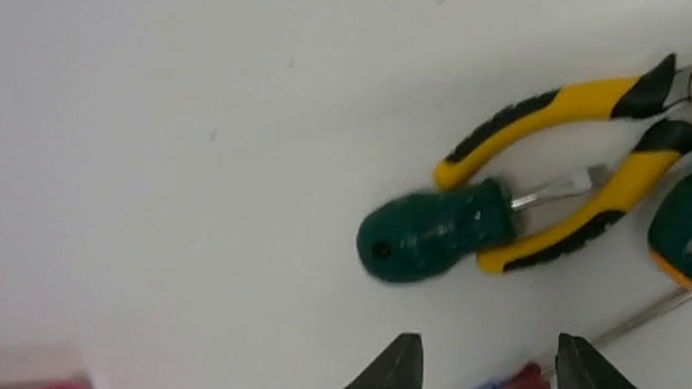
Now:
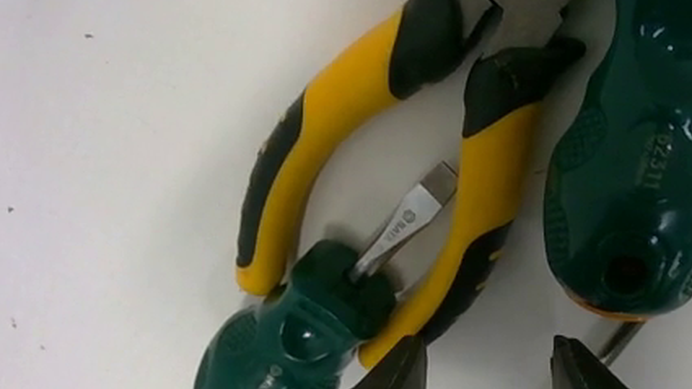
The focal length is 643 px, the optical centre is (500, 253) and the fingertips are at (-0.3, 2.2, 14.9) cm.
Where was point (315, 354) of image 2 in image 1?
[475, 231]
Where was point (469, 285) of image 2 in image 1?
[582, 238]
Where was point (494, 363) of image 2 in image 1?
[563, 296]
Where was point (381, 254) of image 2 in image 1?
[540, 199]
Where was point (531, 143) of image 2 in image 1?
[666, 173]
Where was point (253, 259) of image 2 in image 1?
[459, 162]
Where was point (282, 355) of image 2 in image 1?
[450, 224]
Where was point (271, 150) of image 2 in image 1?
[517, 108]
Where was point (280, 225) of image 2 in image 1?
[491, 149]
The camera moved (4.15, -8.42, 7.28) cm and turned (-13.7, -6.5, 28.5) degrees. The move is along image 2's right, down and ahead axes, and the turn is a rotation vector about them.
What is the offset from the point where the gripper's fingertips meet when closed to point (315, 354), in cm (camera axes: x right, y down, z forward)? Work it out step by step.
Same point in image 1: (475, 231)
Lens distortion: small
Corrected for the turn = (475, 231) rotated by (13.7, 6.5, -28.5) degrees = (499, 76)
Shift in y = 76 - 354 = -278 px
Pixels from centre = 76 - 253 = -177 px
Depth = (focal length * move down - pixels from centre * move ahead) / shift = (643 * (-8.42) - (-177) * 7.28) / (-278) = (-5414.06 - (-1288.56)) / (-278) = -4125.5 / (-278) = 14.8 cm
Right of the camera = (x - centre x) * depth / focal length = (315 - 500) * 14.8 / 643 = -4.3 cm
Down from the camera = (y - centre y) * depth / focal length = (354 - 253) * 14.8 / 643 = 2.3 cm
Offset = (right, down, depth) - fingertips = (-4.3, 2.3, 14.8) - (-0.3, 2.2, 14.9) = (-4.0, 0.1, -0.1) cm
If I closed now, would that point be between the fingertips? maybe
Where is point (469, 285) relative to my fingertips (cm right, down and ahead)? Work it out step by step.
Same point in image 1: (582, 238)
Lens distortion: small
Corrected for the turn = (582, 238) rotated by (13.7, 6.5, -28.5) degrees = (602, 26)
Shift in y = 26 - 285 = -259 px
Pixels from centre = 26 - 253 = -227 px
Depth = (focal length * move down - pixels from centre * move ahead) / shift = (643 * (-8.42) - (-227) * 7.28) / (-259) = (-5414.06 - (-1652.56)) / (-259) = -3761.5 / (-259) = 14.5 cm
Right of the camera = (x - centre x) * depth / focal length = (469 - 500) * 14.5 / 643 = -0.7 cm
Down from the camera = (y - centre y) * depth / focal length = (285 - 253) * 14.5 / 643 = 0.7 cm
Offset = (right, down, depth) - fingertips = (-0.7, 0.7, 14.5) - (-0.3, 2.2, 14.9) = (-0.4, -1.5, -0.4) cm
If I closed now, would that point be between the fingertips? maybe
